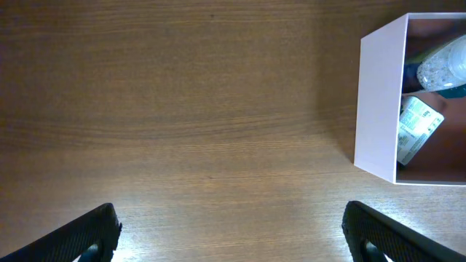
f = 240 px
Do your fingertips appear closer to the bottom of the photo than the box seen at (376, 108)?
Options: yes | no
yes
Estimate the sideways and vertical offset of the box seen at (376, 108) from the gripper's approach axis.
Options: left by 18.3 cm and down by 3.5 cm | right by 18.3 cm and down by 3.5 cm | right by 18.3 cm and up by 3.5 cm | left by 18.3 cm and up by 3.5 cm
right by 18.3 cm and down by 3.5 cm
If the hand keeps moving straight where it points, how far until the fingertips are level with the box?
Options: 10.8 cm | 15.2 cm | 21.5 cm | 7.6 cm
21.5 cm
